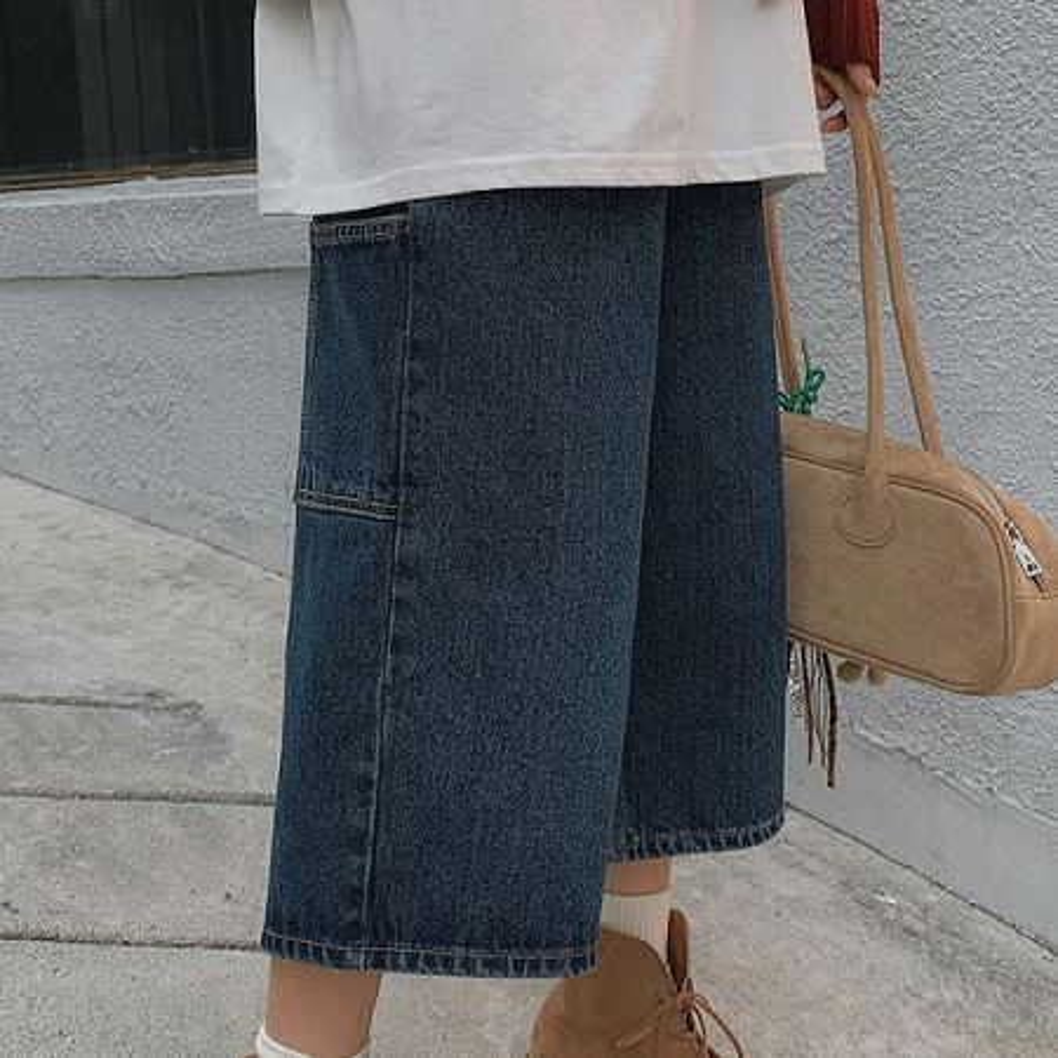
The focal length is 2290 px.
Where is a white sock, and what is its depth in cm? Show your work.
Position in the image: (640, 918)
Edges: (603, 899), (666, 929)
Size in the image = √((666 - 603)² + (929 - 899)²) = 70 px
True size ≈ 6.5 cm
Distance = focal length · true size / size in the image = 2290 · 6.5 / 70 = 212.6 cm
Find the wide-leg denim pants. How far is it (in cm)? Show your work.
Position in the image: (530, 570)
Edges: (459, 972), (593, 189)
Size in the image = √((593 - 459)² + (972 - 189)²) = 794 px
True size ≈ 63.8 cm
Distance = focal length · true size / size in the image = 2290 · 63.8 / 794 = 184.0 cm
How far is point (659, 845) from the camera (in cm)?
207.8
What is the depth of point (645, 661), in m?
2.048
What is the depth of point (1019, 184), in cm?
243.6
